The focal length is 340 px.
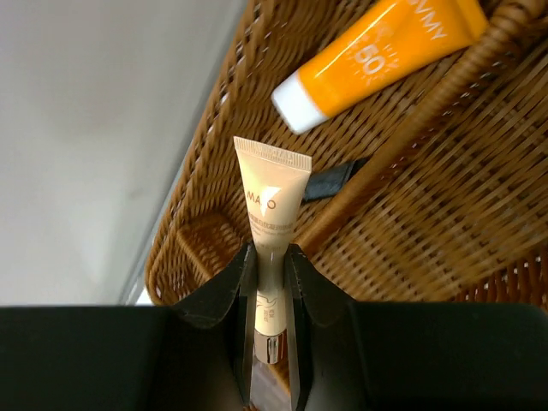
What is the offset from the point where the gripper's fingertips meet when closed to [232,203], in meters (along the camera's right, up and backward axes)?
(-0.036, 0.021, -0.163)

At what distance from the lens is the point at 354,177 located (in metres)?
0.163

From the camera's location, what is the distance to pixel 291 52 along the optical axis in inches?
7.98

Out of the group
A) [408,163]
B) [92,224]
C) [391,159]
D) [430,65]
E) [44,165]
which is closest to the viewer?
[391,159]

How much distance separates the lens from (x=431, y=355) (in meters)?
0.030

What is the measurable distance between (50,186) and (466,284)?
0.320m

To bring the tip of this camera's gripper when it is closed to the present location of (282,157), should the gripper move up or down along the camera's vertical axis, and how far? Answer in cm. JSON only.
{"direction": "up", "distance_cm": 3.7}

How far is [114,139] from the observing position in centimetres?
28.8

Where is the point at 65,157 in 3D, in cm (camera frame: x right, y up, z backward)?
(-16.5, 3.8, -26.9)

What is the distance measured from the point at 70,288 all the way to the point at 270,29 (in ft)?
1.499

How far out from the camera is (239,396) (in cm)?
8.2

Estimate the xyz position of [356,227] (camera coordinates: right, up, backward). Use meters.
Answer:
(0.059, -0.016, -0.232)

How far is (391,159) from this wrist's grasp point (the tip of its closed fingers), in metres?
0.067

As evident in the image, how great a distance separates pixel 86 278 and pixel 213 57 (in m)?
0.372

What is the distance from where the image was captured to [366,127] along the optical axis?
207mm

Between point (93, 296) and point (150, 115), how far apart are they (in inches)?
15.61

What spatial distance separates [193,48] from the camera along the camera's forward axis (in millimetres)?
260

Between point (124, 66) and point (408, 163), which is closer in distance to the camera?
point (408, 163)

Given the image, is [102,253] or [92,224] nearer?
[92,224]

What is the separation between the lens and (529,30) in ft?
0.372

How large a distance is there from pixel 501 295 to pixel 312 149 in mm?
140

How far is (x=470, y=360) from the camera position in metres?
0.030

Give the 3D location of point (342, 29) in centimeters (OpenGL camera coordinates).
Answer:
(4.2, 10.2, -19.6)

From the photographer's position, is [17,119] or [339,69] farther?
[17,119]

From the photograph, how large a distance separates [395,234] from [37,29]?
0.240 metres

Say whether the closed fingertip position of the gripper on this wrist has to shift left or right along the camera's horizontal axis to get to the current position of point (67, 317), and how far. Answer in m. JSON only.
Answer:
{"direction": "left", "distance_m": 0.021}

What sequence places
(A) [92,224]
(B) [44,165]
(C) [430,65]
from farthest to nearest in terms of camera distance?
(A) [92,224], (B) [44,165], (C) [430,65]
